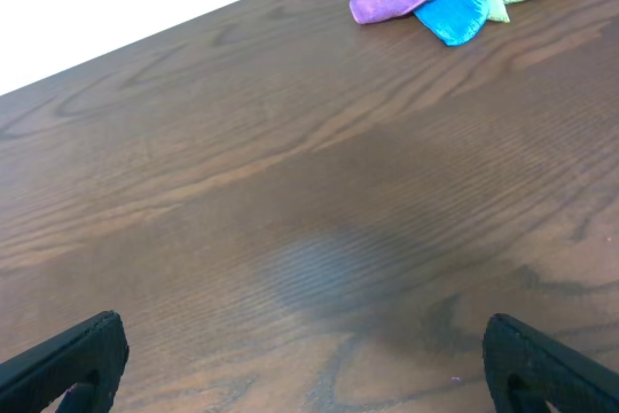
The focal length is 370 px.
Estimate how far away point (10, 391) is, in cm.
6.0
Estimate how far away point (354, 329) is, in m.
0.274
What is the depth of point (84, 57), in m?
0.577
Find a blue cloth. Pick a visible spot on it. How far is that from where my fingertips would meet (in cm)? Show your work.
Where the fingertips would meet: pixel (298, 341), depth ≈ 9.5 cm
Blue cloth: pixel (454, 17), depth ≈ 42.4 cm
Forward = object depth - fingertip depth = 42.4 - 9.5 = 32.9 cm
Right of the fingertips ≈ 17.9 cm
Down from the fingertips ≈ -25.0 cm
Total distance = sqrt(forward^2 + right^2 + down^2) = sqrt(32.9^2 + 17.9^2 + (-25.0)^2) = 45.0 cm
